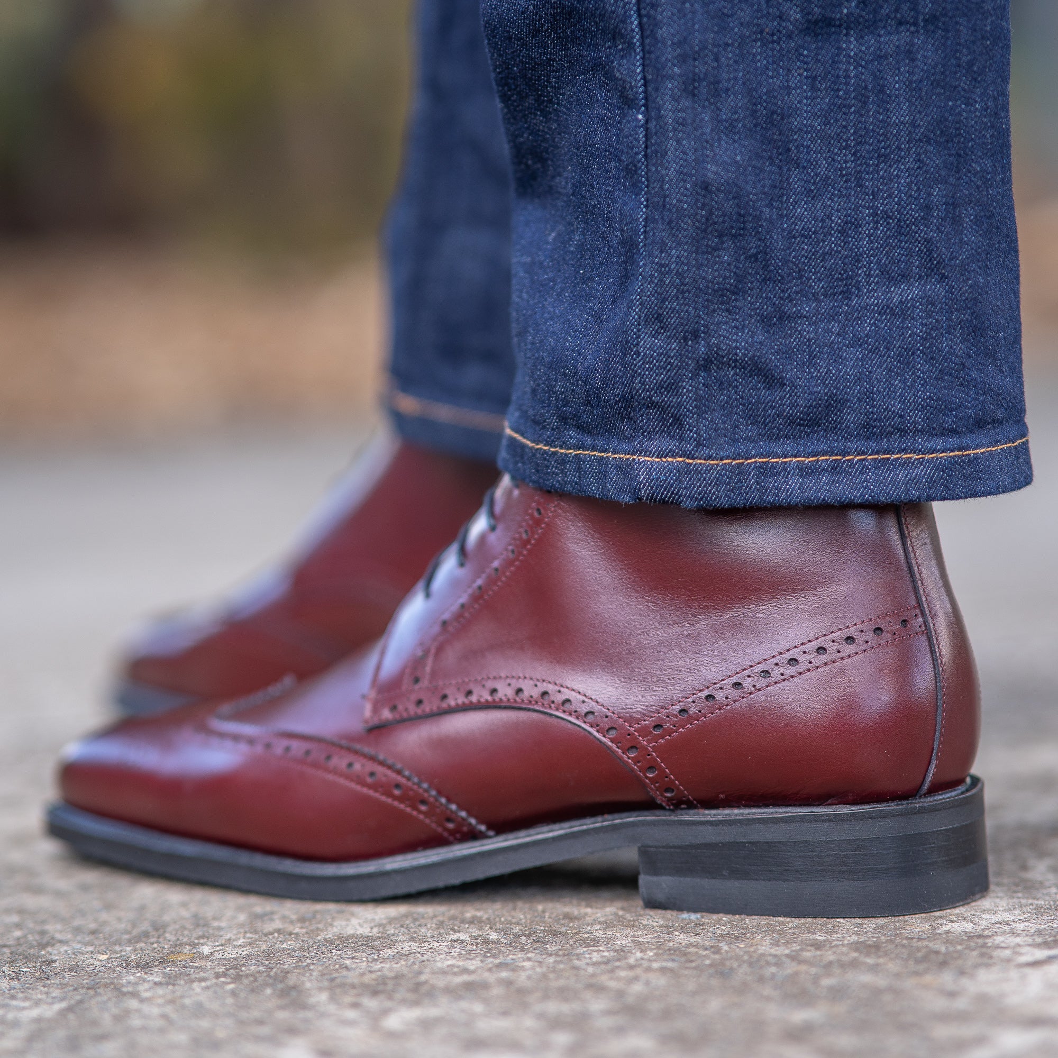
**Question:** how about the black rubber sole near (663,839), is it farther than 1000 millimetres from the camera
(yes/no)
**Answer:** no

**Question:** how about the burgundy leather boot near (596,726), is it farther than 940 millimetres from the camera
(yes/no)
**Answer:** no

**Question:** how about point (724,318), is it farther than 300 millimetres from the camera
(yes/no)
**Answer:** yes

**Question:** how about point (999,396), is it farther than 900 millimetres from the camera
(yes/no)
**Answer:** no

**Question:** how about point (571,625), is it farther than 300 millimetres from the camera
(yes/no)
**Answer:** yes

**Question:** how about point (694,188), is it farther than 300 millimetres from the camera
(yes/no)
**Answer:** yes

**Question:** Checking: how far is the black rubber sole near (663,839) from the burgundy leather boot near (596,726)? Report lengths in millimetres. A rough figure will do. Say it as you would aloud.
**Answer:** forty-two millimetres

**Question:** Could you work out the distance between point (999,396) and point (694,188)? Report lengths in millimetres. A rough figure will do. Say it as you would aloud.
**Answer:** one hundred fifteen millimetres

